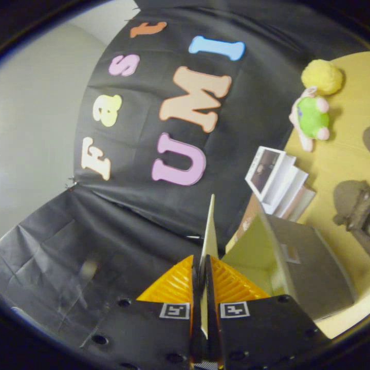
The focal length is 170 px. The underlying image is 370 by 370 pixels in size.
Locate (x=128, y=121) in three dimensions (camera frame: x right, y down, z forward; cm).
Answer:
(-34.5, -43.9, 90.9)

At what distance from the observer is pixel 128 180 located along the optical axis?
3.574 ft

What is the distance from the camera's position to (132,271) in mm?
712

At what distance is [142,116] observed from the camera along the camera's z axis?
0.878 meters

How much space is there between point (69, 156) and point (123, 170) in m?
0.582

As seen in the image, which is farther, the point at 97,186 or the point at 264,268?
the point at 97,186

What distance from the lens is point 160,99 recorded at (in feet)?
2.659

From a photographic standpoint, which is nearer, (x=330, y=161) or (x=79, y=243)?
(x=330, y=161)

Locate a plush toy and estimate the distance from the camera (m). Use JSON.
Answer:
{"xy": [310, 118], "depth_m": 0.335}

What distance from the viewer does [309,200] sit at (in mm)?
360

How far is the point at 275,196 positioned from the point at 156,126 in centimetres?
74.6

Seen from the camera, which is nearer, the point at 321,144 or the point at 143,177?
the point at 321,144

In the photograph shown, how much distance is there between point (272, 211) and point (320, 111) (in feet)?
1.190

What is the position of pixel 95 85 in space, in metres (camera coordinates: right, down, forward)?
(-0.643, -0.788, 0.839)

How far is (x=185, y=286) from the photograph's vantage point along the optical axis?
3.35 inches

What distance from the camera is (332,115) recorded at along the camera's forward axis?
12.87 inches

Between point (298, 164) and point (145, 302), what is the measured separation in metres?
0.628

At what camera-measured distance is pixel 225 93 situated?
0.722 metres
